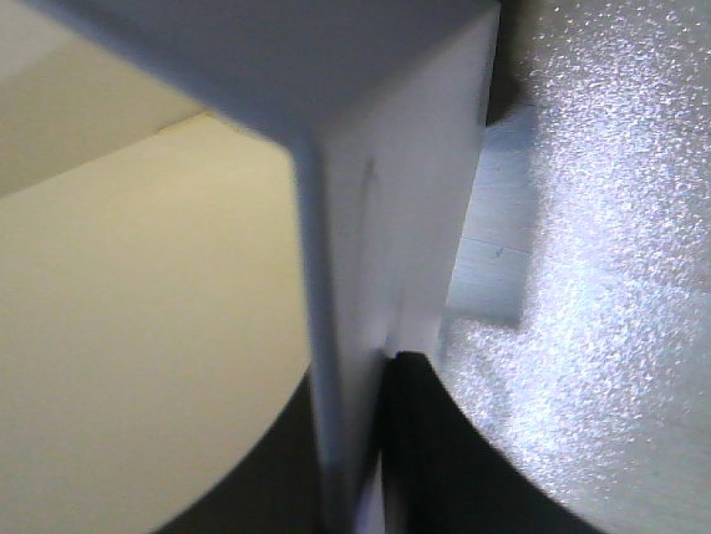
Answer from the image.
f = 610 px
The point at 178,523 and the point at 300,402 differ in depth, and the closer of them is the point at 178,523.
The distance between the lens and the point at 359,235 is 7.1 cm.
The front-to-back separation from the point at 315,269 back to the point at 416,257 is 5.9 cm.
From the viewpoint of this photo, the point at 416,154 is 9.4 cm away.
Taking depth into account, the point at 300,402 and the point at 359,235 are 3.5 cm apart.
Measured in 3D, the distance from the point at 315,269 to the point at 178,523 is 3.0 cm.
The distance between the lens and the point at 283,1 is 8.2 cm.
